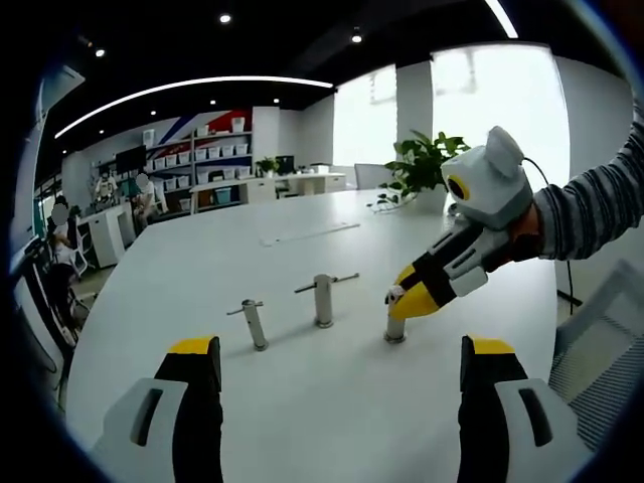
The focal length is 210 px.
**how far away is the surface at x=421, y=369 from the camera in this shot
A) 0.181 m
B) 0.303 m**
A

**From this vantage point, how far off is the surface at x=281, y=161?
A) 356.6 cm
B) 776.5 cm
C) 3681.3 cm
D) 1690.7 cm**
A

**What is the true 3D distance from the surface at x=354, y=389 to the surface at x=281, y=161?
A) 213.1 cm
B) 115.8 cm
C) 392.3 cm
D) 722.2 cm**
C

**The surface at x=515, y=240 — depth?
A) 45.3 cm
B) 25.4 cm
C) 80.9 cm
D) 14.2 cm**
D

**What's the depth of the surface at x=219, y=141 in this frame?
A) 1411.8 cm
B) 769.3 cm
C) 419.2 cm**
C

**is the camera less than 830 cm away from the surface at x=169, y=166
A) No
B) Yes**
B

